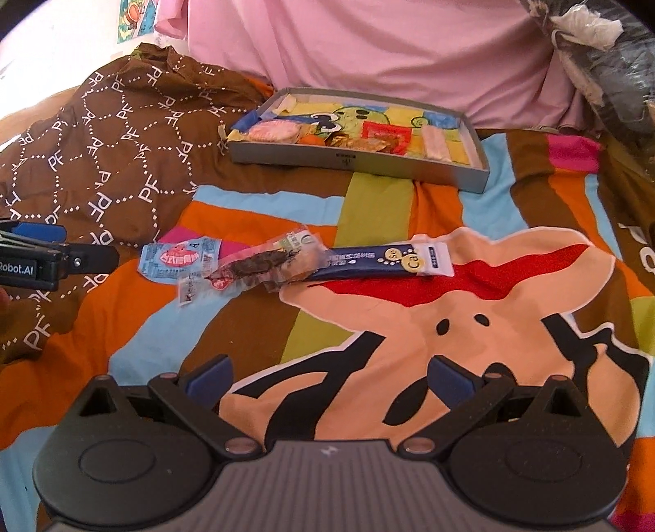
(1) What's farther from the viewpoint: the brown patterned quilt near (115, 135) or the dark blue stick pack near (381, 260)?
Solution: brown patterned quilt
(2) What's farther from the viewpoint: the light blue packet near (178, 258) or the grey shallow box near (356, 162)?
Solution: grey shallow box
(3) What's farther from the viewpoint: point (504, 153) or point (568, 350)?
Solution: point (504, 153)
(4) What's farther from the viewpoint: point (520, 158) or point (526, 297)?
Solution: point (520, 158)
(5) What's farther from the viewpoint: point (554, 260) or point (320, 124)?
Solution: point (320, 124)
